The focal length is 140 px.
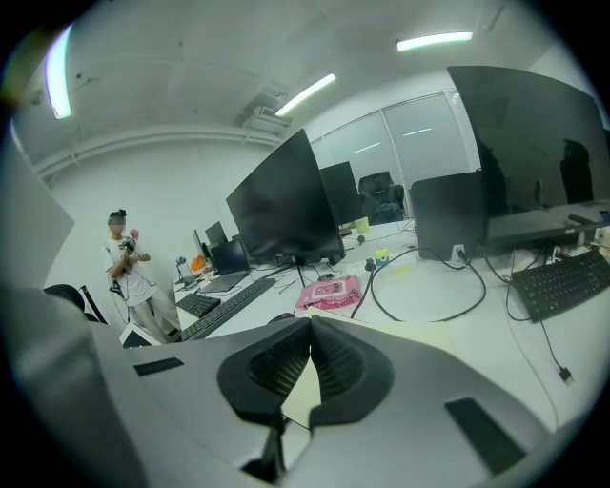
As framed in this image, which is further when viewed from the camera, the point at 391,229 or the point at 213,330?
the point at 391,229

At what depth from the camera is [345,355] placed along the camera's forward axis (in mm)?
64

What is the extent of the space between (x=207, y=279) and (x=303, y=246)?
3.447ft

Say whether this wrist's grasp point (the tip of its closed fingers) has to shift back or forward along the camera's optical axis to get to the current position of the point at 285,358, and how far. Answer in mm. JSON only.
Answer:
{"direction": "back", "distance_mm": 34}

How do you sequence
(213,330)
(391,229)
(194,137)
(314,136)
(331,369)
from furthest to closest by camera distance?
(314,136)
(194,137)
(391,229)
(213,330)
(331,369)

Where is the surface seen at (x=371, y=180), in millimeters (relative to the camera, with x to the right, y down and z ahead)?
(653, -639, 1291)

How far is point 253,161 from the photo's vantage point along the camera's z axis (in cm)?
306.9

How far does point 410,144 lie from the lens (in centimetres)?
193.4

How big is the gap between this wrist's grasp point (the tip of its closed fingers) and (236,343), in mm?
53

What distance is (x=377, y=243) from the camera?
704 mm

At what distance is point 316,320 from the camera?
9.7 centimetres

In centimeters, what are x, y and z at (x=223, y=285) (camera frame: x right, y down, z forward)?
(-50.2, 24.7, 80.9)

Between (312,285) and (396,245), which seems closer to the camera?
(312,285)

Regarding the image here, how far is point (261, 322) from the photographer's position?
1.296 feet

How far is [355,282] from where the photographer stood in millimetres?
395

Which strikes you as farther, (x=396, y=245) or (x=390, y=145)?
(x=390, y=145)

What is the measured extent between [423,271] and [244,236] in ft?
2.754

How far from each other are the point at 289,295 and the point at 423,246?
476 mm

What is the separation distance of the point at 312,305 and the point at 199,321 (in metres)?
0.454

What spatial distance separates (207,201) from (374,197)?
8.675 ft

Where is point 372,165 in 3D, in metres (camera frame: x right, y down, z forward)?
(1.286, -1.535, 2.433)

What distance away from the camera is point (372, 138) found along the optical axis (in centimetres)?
223.6

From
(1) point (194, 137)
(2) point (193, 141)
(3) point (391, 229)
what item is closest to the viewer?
(3) point (391, 229)

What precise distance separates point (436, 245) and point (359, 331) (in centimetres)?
46.3

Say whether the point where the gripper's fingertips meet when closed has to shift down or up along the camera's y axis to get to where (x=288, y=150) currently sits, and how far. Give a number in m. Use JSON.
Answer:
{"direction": "up", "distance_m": 0.338}

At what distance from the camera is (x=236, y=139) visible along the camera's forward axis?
2506 millimetres

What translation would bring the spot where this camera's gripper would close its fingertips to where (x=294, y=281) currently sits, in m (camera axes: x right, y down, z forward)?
(-0.039, 0.097, 0.480)
